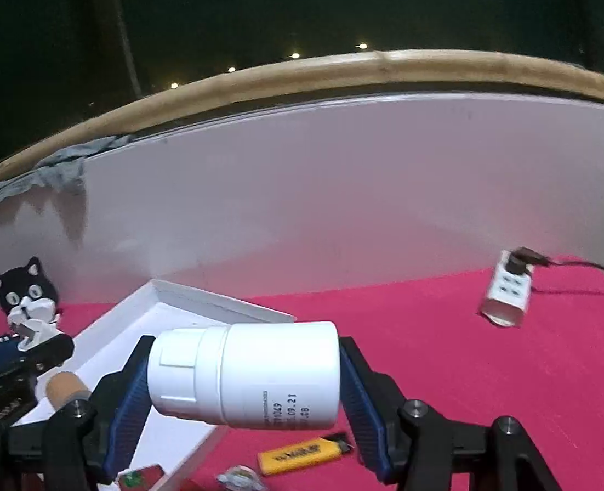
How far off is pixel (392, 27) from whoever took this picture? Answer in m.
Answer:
About 0.488 m.
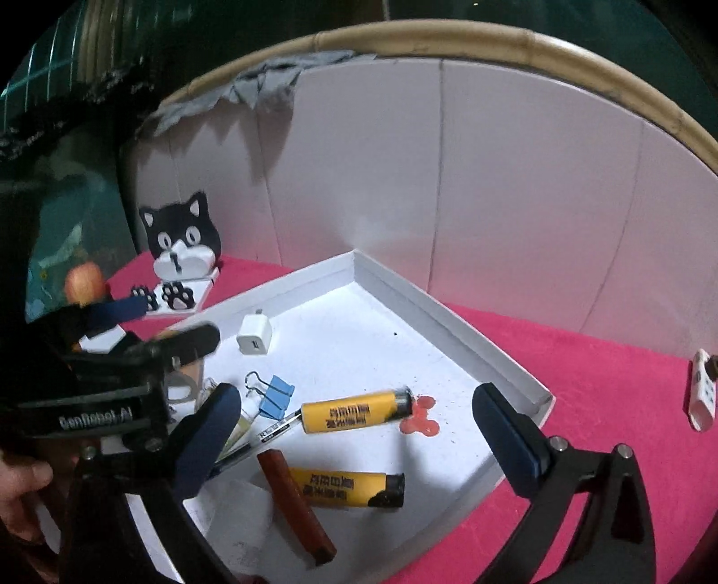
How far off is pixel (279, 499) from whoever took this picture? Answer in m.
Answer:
About 0.124 m.
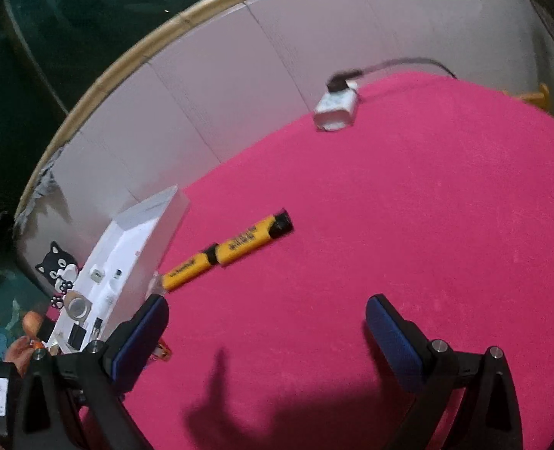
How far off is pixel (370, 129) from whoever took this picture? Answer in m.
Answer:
About 0.259 m.
